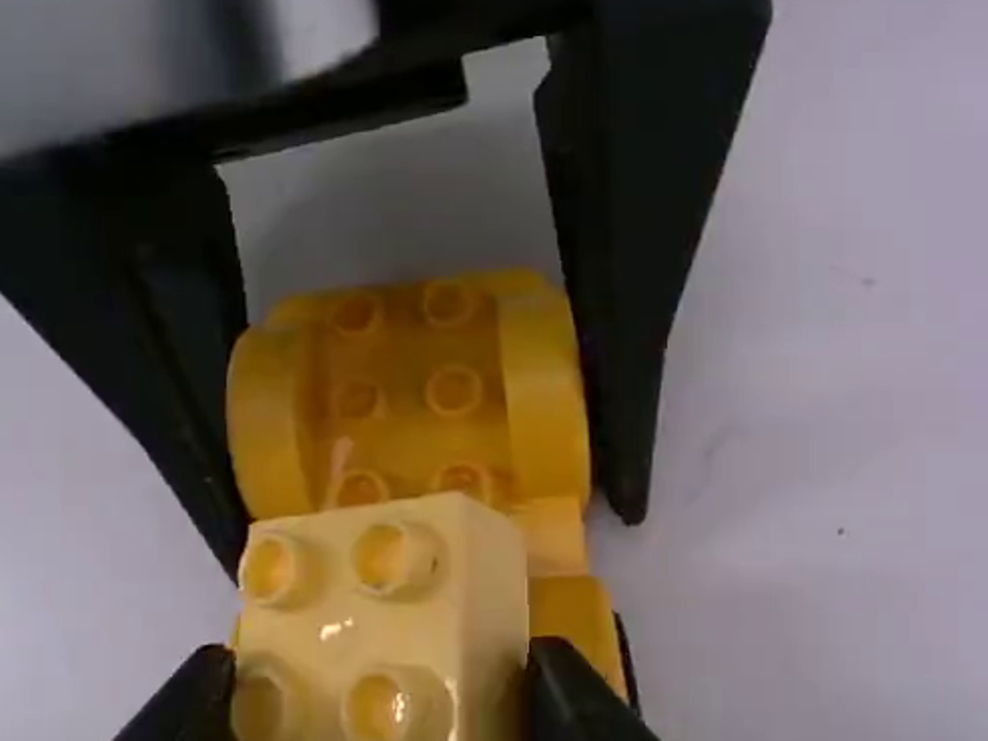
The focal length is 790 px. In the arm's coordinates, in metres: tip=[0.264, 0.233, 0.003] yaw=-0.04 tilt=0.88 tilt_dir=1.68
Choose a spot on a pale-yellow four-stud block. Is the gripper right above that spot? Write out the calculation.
Pale-yellow four-stud block: at (411, 597)
Where the gripper would land: (388, 685)
Error right in the picture: about 0.005 m
Error up in the picture: about 0.009 m
Picture right, in the arm's axes = (cos(yaw), sin(yaw)) = (cos(-0.04), sin(-0.04)) = (0.999, -0.040)
Picture up, in the arm's axes = (-sin(yaw), cos(yaw)) = (0.040, 0.999)
Move = error right * picture right + error up * picture up = 0.005 * (0.999, -0.040) + 0.009 * (0.040, 0.999) = (0.005, 0.009) m
Target = tip + move = (0.264, 0.233) + (0.005, 0.009) = (0.269, 0.242) m
Distance to move = sqrt(0.005^2 + 0.009^2) = 0.010 m
Lined up (within 0.02 m)? 0.010 < 0.02, so yes
